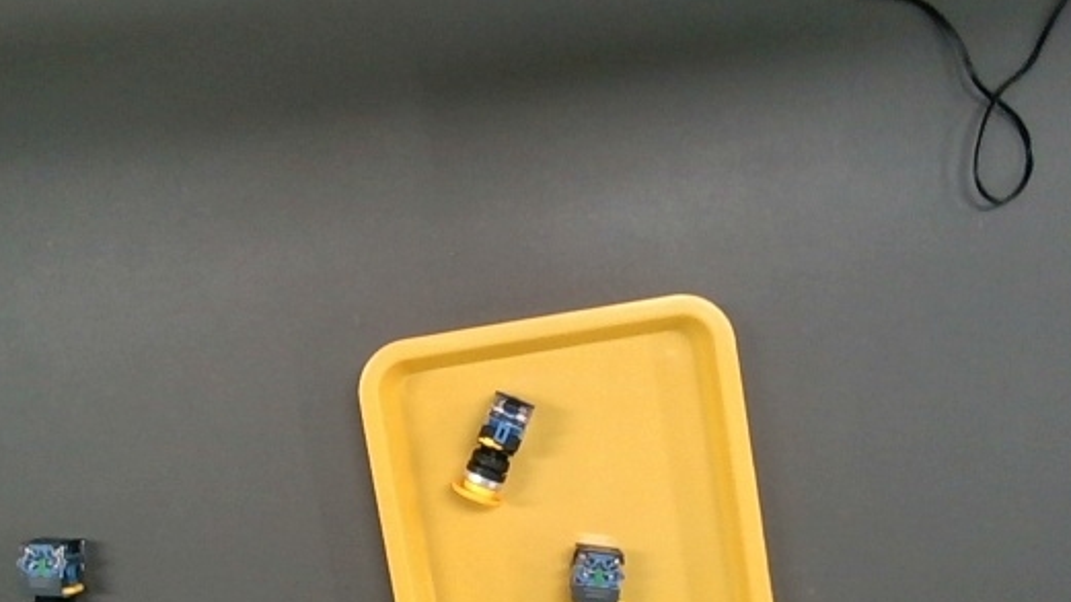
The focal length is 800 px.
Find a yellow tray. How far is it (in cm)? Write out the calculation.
Location: (634, 457)
Endpoints: (390, 576), (760, 516)
Apparent size = sqrt((760 - 390)^2 + (576 - 516)^2) = 375 px
Actual size ≈ 26.7 cm
Distance from the camera = focal length * actual size / apparent size = 800 * 26.7 / 375 = 57.0 cm
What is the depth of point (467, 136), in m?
0.578
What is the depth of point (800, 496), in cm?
58.4
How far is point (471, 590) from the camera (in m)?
0.598
